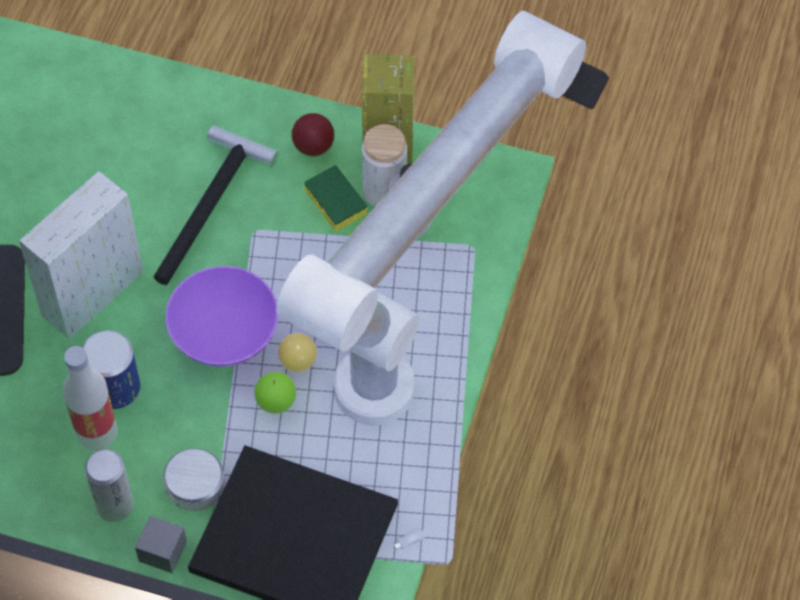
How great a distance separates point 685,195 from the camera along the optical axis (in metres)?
4.243

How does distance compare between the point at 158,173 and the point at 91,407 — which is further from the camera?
the point at 158,173

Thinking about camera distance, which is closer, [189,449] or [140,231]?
[189,449]

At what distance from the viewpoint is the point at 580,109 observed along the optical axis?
4345 mm

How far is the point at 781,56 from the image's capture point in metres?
4.413

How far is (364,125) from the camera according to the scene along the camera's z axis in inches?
123.56

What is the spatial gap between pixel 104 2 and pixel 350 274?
2.016 meters

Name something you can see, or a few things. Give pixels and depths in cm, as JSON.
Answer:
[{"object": "bowl", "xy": [222, 316], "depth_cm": 310.8}, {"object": "jar", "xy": [381, 160], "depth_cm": 309.2}]

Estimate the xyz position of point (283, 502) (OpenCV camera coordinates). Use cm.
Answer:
(-16.3, 28.3, 294.1)

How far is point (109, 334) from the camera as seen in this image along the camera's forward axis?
2.975 metres

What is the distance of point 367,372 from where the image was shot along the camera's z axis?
9.623ft

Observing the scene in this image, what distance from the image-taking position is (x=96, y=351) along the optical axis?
296.1cm

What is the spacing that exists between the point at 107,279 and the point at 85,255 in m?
0.105

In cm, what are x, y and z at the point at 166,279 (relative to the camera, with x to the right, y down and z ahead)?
(-34.6, -3.0, 312.3)

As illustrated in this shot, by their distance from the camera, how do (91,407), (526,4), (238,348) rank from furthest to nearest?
(526,4) > (238,348) > (91,407)

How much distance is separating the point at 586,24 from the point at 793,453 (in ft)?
3.471

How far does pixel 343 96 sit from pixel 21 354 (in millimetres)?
1448

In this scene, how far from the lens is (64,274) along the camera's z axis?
2961 mm
